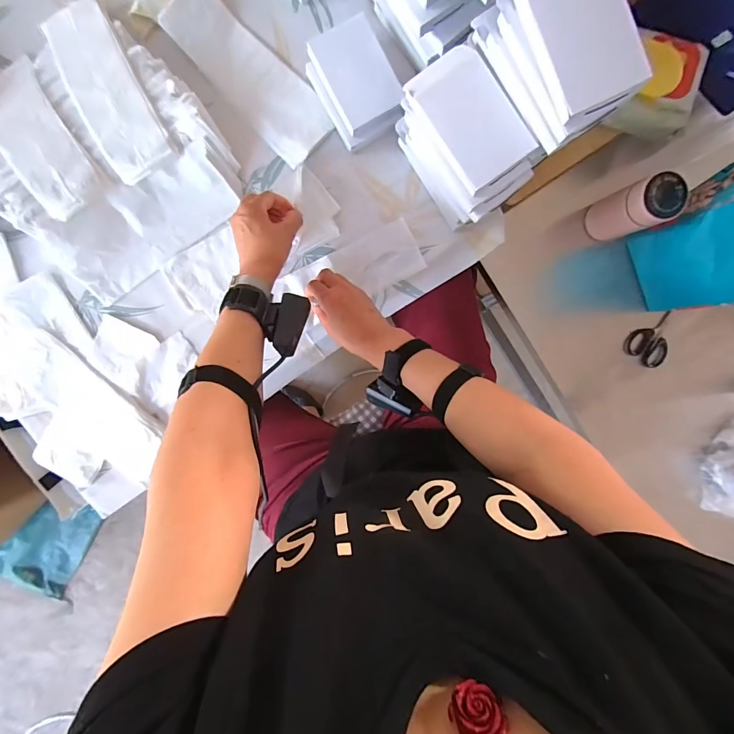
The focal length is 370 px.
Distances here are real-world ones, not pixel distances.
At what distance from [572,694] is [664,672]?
47mm

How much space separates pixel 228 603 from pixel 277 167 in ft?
1.748

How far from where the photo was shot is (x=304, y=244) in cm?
54.7

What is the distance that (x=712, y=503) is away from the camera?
25.64 inches

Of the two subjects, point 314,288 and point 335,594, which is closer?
point 335,594

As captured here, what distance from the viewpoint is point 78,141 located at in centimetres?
46.6

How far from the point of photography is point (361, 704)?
6.74 inches

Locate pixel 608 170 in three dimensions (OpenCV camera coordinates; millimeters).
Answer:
(420, -342, 647)

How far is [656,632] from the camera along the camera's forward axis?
18.8cm

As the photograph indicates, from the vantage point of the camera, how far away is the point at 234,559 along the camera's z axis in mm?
264

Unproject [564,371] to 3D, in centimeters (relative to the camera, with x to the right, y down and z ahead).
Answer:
(38.7, 0.9, 72.8)

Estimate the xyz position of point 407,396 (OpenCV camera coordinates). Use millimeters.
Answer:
(49, 35, 448)

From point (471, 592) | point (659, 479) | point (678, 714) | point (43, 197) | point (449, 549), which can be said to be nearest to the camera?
point (678, 714)

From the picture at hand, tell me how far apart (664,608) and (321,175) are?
22.78 inches

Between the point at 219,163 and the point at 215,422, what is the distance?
0.374m

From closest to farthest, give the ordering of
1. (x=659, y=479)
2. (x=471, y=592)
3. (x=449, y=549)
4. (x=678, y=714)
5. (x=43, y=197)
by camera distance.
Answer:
(x=678, y=714) → (x=471, y=592) → (x=449, y=549) → (x=43, y=197) → (x=659, y=479)

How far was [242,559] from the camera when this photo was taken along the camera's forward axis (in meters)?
0.276

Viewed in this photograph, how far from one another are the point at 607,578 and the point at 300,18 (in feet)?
2.348

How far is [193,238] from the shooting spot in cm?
54.6

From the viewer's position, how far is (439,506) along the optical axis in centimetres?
29.4

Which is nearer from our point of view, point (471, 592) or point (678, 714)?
point (678, 714)

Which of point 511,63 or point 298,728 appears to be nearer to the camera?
point 298,728

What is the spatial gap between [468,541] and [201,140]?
55.4 cm
